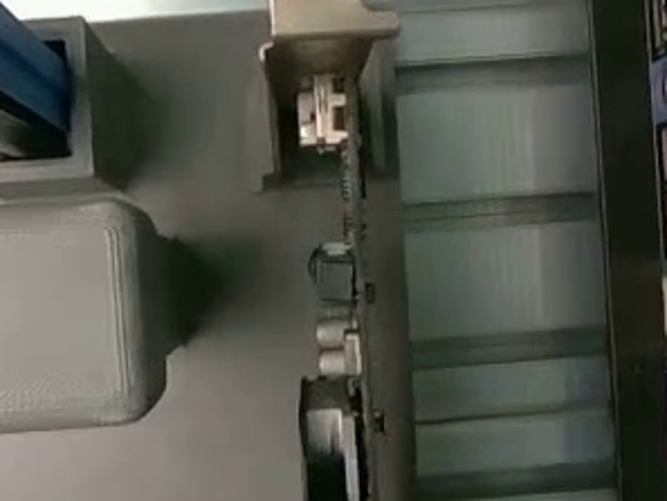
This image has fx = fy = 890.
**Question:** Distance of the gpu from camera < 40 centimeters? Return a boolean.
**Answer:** True

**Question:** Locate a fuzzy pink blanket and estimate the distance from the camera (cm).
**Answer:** No fuzzy pink blanket in view, so I can't say.

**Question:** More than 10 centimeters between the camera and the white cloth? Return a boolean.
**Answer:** The camera can't see the white cloth from here.

